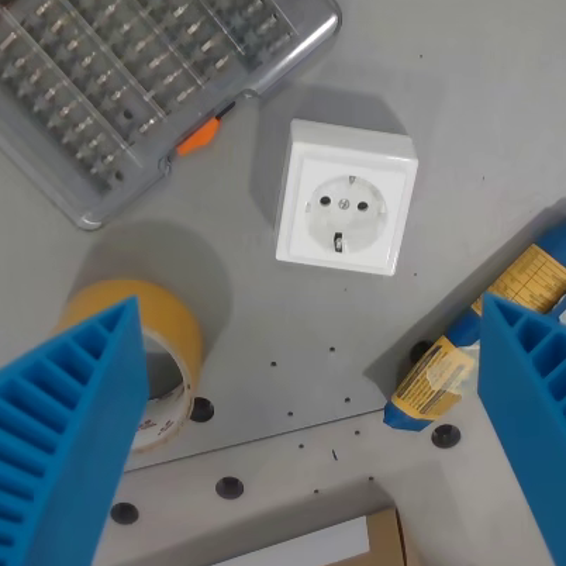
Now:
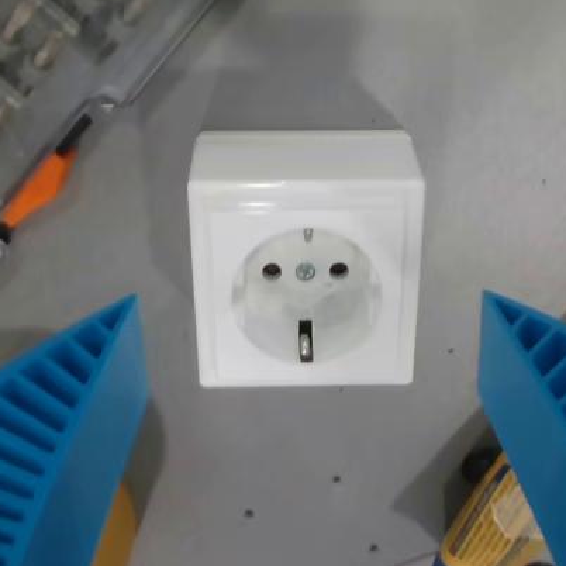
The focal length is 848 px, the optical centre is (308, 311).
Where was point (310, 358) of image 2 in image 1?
[341, 250]
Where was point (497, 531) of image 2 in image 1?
[427, 385]
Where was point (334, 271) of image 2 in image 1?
[359, 206]
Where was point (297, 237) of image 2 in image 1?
[345, 182]
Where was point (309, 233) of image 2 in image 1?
[352, 179]
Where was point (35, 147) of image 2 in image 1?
[206, 111]
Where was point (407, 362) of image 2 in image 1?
[392, 263]
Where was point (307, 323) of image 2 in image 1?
[340, 233]
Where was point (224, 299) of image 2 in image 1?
[300, 209]
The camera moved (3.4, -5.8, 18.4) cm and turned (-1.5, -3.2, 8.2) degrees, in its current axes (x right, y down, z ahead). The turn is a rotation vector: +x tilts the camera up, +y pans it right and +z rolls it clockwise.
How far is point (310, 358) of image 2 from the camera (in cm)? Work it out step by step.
Match in image 1: (341, 250)
Lens distortion: small
With the camera's turn undone = (341, 250) rotated by (1.5, 3.2, -8.2) degrees = (378, 220)
Shift in y = 220 - 358 = -138 px
Pixels from centre = 220 - 311 = -91 px
Depth = (focal length * move down - pixels from centre * move ahead) / shift = (848 * (-5.8) - (-91) * 18.4) / (-138) = (-4918.4 - (-1674.4)) / (-138) = -3244 / (-138) = 23.5 cm
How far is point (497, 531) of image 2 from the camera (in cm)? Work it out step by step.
Match in image 1: (427, 385)
Lens distortion: small
With the camera's turn undone = (427, 385) rotated by (1.5, 3.2, -8.2) degrees = (483, 342)
Shift in y = 342 - 531 = -189 px
Pixels from centre = 342 - 311 = 31 px
Depth = (focal length * move down - pixels from centre * move ahead) / shift = (848 * (-5.8) - 31 * 18.4) / (-189) = (-4918.4 - 570.4) / (-189) = -5488.8 / (-189) = 29.0 cm
